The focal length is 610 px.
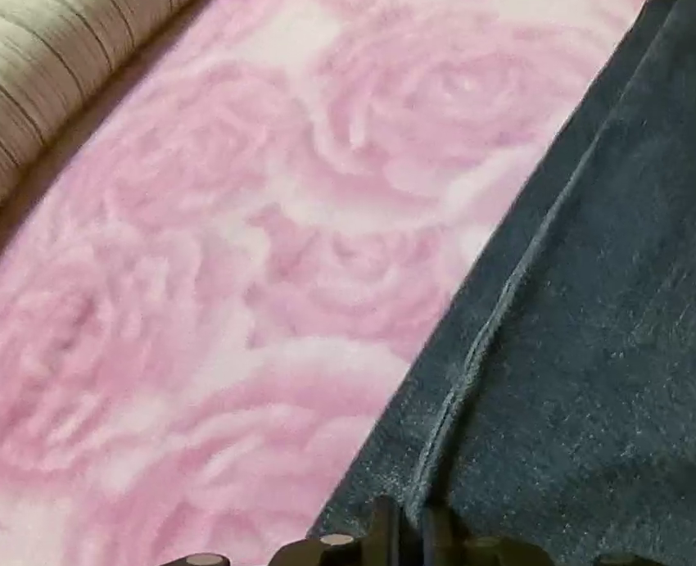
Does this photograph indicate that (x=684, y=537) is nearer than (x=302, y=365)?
Yes

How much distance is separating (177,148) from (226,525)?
0.178 meters

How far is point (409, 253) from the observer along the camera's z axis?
0.205 meters

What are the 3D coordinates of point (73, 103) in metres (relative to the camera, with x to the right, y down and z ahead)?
(-0.153, -0.104, 0.306)

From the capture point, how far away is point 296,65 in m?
0.283

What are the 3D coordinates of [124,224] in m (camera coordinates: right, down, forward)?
(-0.102, -0.029, 0.266)

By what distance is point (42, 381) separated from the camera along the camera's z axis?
23.8cm

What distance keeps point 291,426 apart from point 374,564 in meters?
0.092

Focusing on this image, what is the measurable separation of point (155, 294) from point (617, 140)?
0.596 feet

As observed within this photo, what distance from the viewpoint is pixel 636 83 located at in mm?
205

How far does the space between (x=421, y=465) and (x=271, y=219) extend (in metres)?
0.118

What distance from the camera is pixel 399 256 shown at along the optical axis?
0.676 feet

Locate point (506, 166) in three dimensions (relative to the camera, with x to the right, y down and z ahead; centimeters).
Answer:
(5.5, -4.2, 21.0)

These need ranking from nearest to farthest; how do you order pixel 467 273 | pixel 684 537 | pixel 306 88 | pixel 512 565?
1. pixel 512 565
2. pixel 684 537
3. pixel 467 273
4. pixel 306 88

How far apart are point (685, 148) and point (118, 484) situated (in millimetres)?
230

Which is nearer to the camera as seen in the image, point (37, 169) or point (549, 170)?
point (549, 170)

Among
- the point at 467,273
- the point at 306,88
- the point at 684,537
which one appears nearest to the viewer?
the point at 684,537

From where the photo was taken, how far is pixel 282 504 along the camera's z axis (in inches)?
6.94

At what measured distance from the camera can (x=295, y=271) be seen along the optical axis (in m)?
0.218

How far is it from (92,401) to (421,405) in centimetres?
13.5

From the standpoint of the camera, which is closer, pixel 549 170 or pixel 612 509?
pixel 612 509

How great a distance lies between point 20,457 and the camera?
22.4cm

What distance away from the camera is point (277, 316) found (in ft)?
0.692
